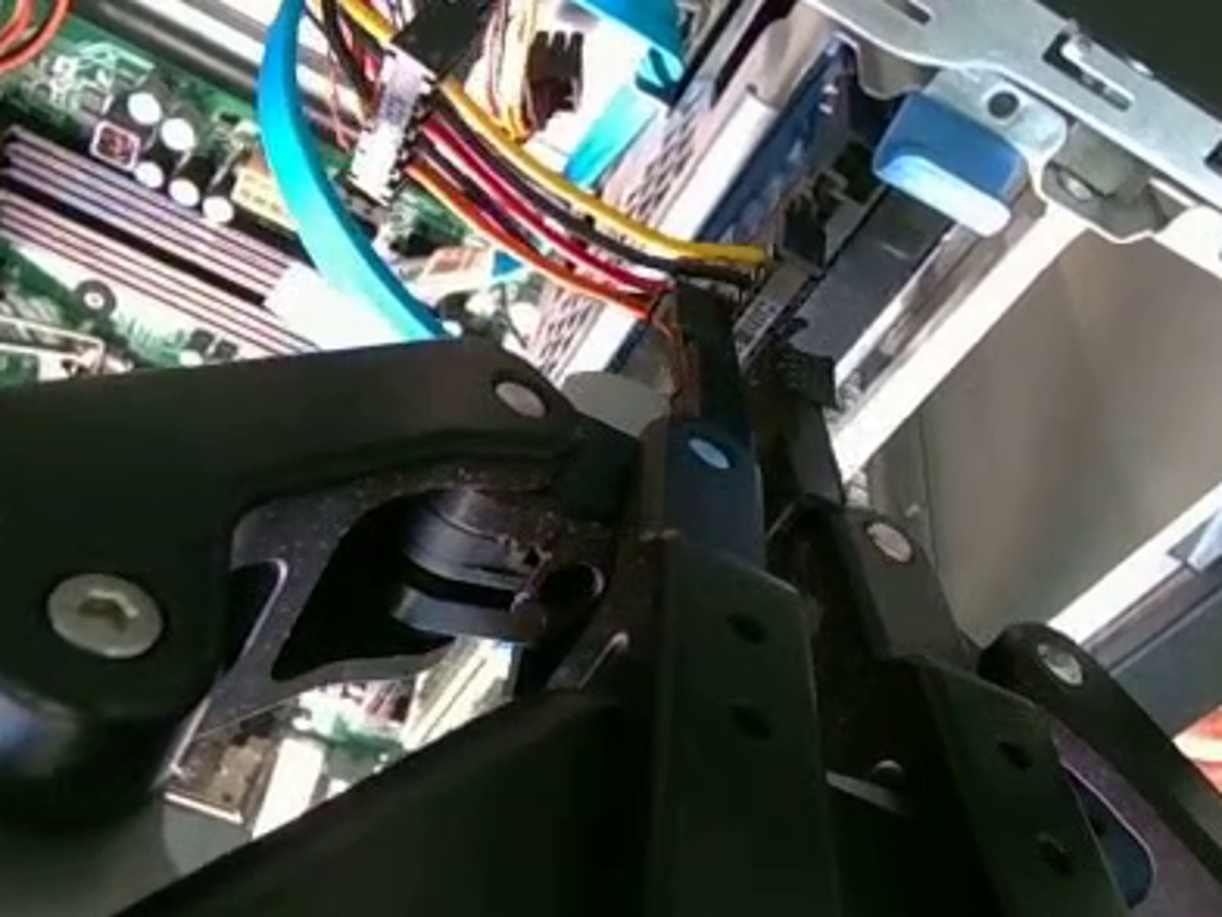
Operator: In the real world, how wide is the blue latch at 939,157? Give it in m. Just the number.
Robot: 0.011
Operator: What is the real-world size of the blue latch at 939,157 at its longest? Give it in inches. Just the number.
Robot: 0.7
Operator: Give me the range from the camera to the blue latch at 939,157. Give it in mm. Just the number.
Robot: 142
